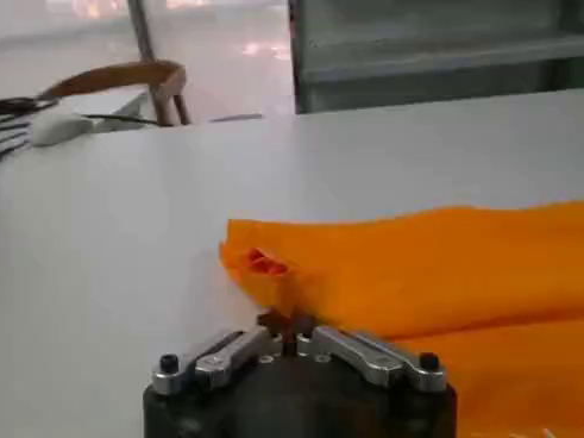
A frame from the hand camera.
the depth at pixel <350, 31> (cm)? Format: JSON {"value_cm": 150.3}
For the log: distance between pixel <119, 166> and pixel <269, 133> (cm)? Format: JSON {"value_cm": 20.4}
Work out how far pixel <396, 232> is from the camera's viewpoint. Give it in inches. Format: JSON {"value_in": 11.4}
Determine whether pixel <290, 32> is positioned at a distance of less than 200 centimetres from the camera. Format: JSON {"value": true}
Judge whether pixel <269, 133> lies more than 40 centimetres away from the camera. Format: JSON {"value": true}
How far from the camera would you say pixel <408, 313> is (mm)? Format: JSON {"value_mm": 223}
